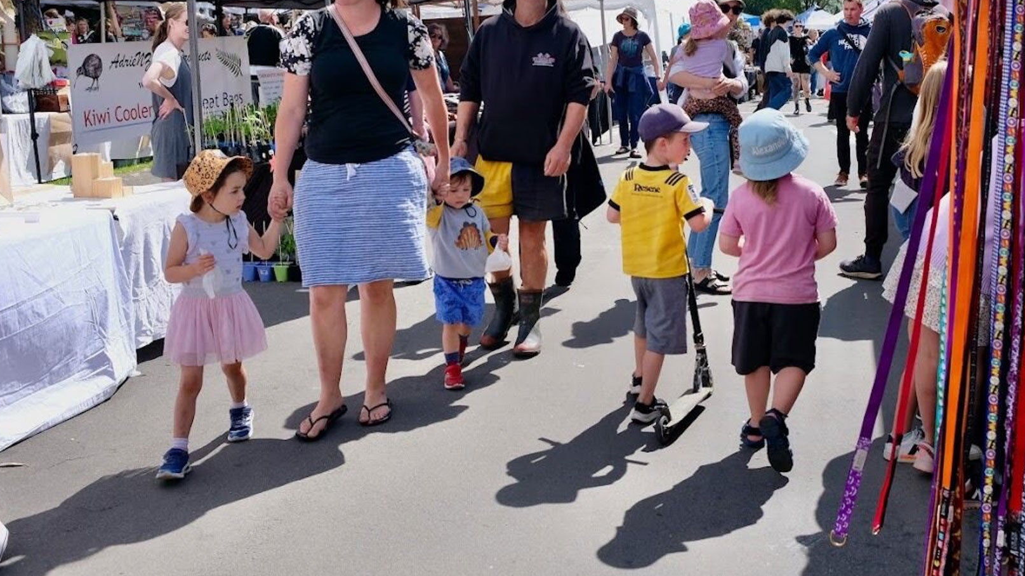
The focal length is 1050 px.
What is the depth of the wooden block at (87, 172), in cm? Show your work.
Edges: (85, 153), (85, 198)
Physical size ≈ 23.0 cm
Size in pixels = 198 - 153 = 45 px
Depth = focal length * physical size / size in pixels = 1050 * 23.0 / 45 = 536.7 cm
